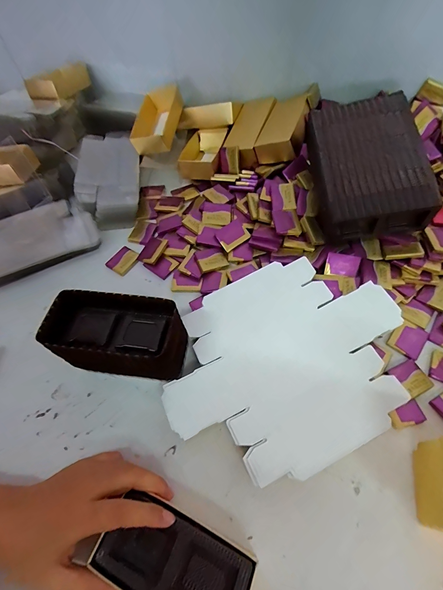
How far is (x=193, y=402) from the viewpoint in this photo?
0.276 m

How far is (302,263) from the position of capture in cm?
32.7

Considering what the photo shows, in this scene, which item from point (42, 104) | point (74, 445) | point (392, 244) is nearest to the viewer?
point (74, 445)

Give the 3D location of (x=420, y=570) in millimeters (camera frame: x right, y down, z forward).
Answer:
(156, 216, 224)

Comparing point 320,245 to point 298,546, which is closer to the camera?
point 298,546

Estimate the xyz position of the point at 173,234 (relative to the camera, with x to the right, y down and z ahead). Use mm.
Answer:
(-68, -87, 407)

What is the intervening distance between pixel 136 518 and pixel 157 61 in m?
0.703

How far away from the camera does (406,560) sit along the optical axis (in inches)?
8.98

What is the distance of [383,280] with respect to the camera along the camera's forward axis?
0.324 metres

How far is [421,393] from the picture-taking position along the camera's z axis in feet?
0.925

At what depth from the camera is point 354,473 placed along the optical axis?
258mm

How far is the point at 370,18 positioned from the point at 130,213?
1.352 feet

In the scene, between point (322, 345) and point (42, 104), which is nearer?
point (322, 345)

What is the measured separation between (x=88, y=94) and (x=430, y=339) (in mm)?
694

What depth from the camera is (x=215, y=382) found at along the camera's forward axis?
0.937ft

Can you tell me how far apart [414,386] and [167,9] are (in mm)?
649

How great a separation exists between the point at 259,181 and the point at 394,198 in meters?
0.183

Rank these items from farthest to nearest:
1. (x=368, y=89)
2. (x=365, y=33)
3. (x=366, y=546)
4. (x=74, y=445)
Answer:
(x=368, y=89) > (x=365, y=33) > (x=74, y=445) > (x=366, y=546)

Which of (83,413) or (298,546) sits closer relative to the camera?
(298,546)

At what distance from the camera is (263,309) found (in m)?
0.317

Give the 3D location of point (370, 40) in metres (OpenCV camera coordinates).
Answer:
(0.205, -0.351, 0.394)

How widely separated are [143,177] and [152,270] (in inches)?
7.29

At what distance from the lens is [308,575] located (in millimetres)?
228
